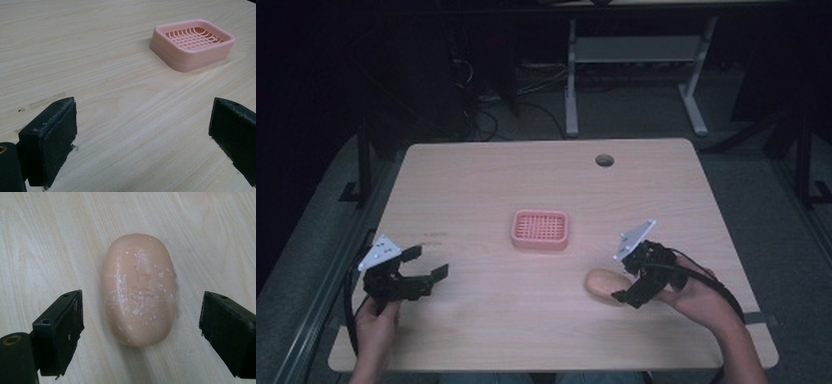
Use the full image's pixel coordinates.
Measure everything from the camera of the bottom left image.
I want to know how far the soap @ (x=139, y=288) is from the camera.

13.1 cm

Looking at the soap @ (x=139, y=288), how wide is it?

5.7 cm

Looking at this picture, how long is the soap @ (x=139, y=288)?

8.9 cm

